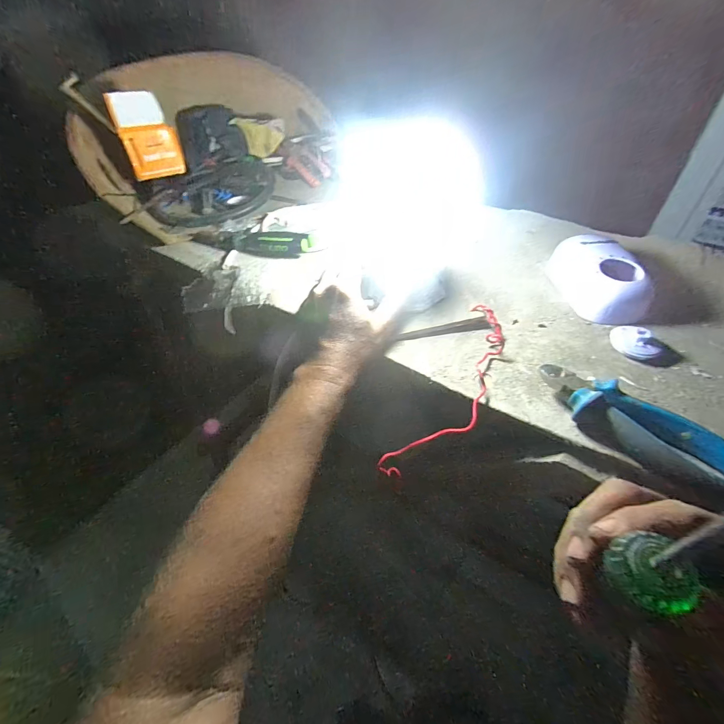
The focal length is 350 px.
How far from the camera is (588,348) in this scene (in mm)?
347

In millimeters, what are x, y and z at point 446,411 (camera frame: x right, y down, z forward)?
(80, 47, 332)

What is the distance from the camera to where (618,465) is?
0.847ft

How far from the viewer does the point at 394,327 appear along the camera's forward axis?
0.351m

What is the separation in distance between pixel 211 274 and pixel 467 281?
0.330 m

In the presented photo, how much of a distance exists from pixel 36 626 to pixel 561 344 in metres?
1.070

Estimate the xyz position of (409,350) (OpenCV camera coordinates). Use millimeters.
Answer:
(47, -12, 350)

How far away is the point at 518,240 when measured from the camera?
1.621 ft

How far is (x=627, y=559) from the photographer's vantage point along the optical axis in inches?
5.91

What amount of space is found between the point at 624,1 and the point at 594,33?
0.227 ft

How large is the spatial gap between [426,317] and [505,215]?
12.43 inches

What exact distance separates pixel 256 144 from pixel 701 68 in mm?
821

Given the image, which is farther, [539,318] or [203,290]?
[203,290]

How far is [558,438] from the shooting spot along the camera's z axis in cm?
27.9

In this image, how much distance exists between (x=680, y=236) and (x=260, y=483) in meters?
0.914

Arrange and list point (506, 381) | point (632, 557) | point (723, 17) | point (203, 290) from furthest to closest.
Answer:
point (723, 17), point (203, 290), point (506, 381), point (632, 557)

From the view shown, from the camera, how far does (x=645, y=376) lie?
12.50 inches

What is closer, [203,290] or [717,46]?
[203,290]

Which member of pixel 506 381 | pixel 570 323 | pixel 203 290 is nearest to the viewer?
pixel 506 381

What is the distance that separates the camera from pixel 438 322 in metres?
0.377

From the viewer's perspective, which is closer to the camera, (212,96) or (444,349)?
(444,349)

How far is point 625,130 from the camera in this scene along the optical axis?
0.766m

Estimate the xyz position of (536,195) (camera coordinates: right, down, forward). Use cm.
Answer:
(47.7, -45.6, 96.1)
